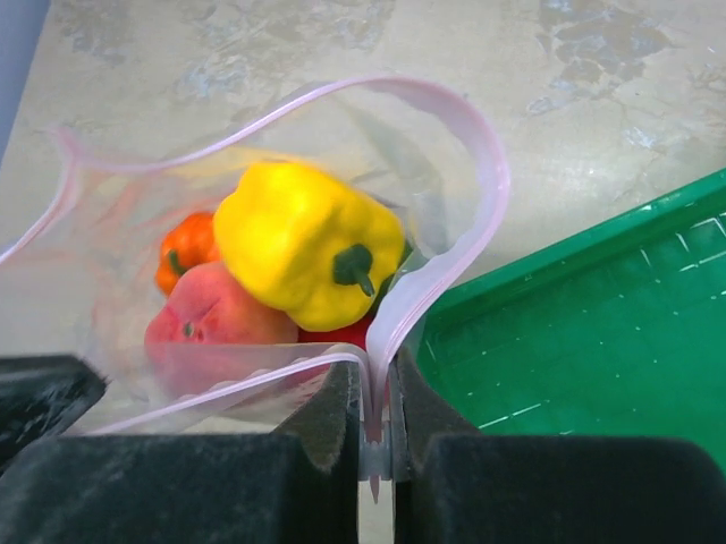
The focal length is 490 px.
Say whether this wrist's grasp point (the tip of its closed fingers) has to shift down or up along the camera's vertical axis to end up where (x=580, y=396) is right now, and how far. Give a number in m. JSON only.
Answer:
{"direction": "down", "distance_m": 0.062}

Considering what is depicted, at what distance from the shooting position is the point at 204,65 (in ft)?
1.60

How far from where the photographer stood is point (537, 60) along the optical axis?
39.5 cm

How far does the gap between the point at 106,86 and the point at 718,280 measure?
58.2 cm

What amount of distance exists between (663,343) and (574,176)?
140 millimetres

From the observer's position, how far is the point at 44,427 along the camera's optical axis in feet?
0.47

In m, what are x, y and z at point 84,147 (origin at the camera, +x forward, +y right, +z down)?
(0.509, -0.281, -0.126)

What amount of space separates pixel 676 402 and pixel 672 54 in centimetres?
26.1

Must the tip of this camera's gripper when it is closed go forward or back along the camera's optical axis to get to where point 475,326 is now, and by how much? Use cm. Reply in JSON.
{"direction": "forward", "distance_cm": 23.0}

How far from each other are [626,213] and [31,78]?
0.61 m

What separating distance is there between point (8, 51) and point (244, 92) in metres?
0.29

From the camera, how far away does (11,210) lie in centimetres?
53.2

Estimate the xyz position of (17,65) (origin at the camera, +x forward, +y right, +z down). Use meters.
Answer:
(0.555, -0.378, -0.227)

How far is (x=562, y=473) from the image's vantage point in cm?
3.2

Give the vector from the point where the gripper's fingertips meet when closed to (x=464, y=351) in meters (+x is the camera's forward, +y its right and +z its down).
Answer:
(0.230, 0.074, 0.034)

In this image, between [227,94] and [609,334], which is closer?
[609,334]

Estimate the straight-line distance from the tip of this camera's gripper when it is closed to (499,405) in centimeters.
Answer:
24.9

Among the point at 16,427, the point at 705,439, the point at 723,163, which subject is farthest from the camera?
the point at 723,163

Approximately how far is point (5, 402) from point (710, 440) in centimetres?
39.1

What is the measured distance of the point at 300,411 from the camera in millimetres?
95

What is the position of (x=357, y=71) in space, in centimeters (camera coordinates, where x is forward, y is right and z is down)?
(43.9, -0.4, -17.7)

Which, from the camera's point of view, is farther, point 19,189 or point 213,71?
point 19,189

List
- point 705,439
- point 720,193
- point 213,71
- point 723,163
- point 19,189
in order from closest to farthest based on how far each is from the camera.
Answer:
point 720,193
point 705,439
point 723,163
point 213,71
point 19,189

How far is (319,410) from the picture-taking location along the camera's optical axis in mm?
95

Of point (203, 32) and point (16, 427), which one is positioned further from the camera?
point (203, 32)

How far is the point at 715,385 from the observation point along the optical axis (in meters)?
0.33

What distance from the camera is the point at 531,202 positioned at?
15.02 inches
